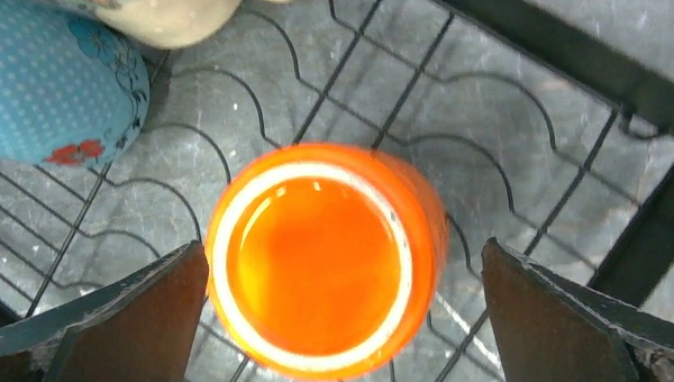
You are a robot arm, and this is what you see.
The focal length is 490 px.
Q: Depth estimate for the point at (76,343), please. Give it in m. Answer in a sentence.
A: The distance from the camera to the point at (76,343) is 0.08 m.
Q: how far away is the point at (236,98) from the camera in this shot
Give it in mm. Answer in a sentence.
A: The camera is separated from the point at (236,98) by 267 mm.
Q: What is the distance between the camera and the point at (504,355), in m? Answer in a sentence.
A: The point at (504,355) appears at a camera distance of 0.13 m.
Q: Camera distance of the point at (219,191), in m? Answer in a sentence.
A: The distance between the lens and the point at (219,191) is 0.27 m.
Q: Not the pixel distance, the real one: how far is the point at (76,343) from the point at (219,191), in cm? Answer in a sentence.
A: The Euclidean distance from the point at (76,343) to the point at (219,191) measures 19 cm.
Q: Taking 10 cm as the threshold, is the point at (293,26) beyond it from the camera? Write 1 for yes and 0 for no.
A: 1
